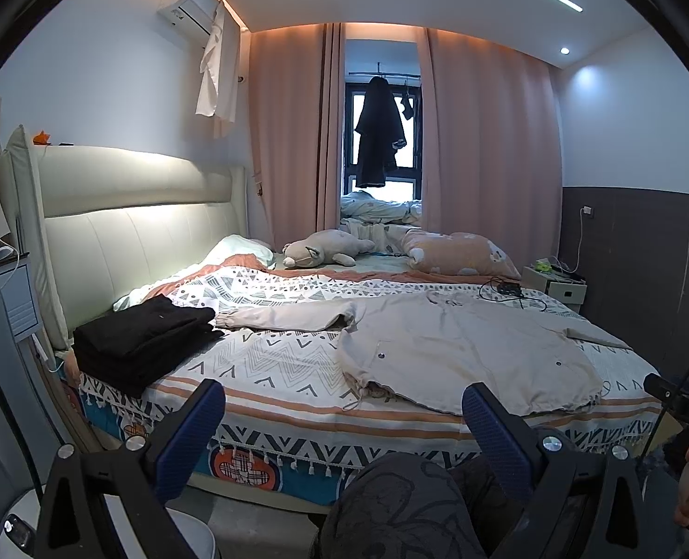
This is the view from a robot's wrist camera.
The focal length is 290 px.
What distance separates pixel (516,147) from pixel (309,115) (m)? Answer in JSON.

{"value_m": 1.59}

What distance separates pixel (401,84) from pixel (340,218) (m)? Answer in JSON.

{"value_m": 1.51}

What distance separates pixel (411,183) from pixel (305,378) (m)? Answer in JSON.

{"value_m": 2.61}

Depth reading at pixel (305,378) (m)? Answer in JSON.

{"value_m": 0.53}

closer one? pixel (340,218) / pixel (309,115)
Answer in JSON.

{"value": "pixel (309,115)"}

